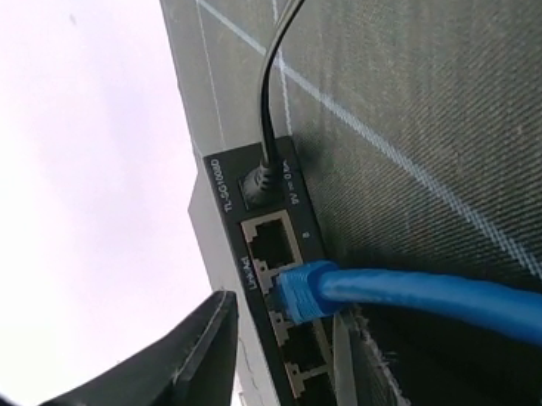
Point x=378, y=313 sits 4.8 inches from the camera.
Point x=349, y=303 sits 4.9 inches from the camera.
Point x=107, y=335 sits 20.0 inches from the camera.
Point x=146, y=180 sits 17.7 inches from the camera.
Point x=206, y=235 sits 7.7 inches from the camera.
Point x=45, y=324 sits 19.0 inches from the camera.
